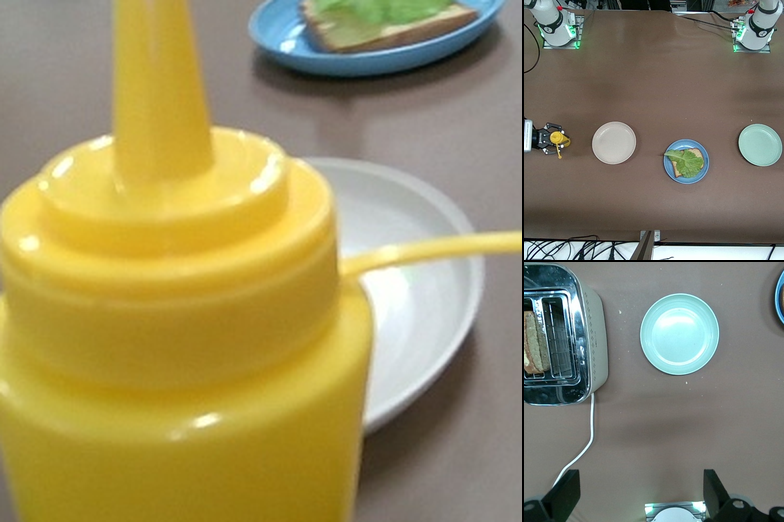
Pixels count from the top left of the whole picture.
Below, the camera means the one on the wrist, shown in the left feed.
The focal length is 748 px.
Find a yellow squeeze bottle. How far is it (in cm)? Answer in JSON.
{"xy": [169, 418], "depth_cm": 7.5}
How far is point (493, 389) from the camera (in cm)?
29.2
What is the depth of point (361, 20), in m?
0.545
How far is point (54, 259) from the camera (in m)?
0.075
